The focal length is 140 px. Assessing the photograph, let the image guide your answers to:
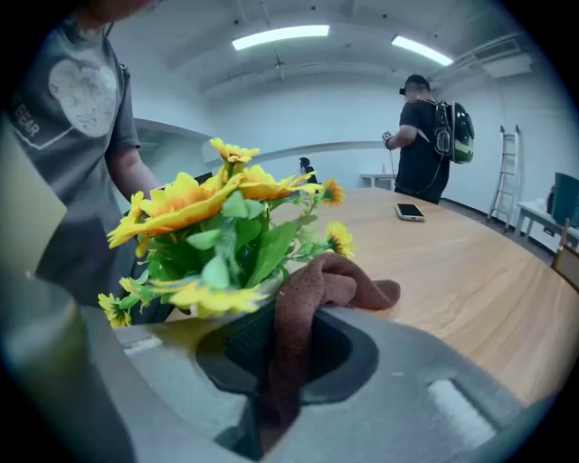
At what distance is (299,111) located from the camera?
2237 mm

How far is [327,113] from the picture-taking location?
86.99 inches

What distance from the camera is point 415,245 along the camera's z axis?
9.32 inches

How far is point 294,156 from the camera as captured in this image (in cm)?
266.8

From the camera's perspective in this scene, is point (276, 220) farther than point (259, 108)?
No

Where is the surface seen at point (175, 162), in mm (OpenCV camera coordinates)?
(-2316, -1381, 2064)

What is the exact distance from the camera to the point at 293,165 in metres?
2.747

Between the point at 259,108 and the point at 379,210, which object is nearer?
the point at 379,210

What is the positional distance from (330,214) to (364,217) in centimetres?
12.6

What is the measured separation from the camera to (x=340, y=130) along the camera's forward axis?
2343 mm

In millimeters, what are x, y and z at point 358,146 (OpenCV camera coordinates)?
(1413, -1807, 2443)

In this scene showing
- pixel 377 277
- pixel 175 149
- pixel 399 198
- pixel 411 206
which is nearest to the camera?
pixel 377 277

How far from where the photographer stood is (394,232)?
11.89 inches

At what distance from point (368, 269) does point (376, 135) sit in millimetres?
3412

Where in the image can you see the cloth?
[308,307]

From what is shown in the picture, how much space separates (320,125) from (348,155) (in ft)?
2.840

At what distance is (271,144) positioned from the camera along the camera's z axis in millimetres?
2566

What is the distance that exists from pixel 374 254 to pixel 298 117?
3.125 meters
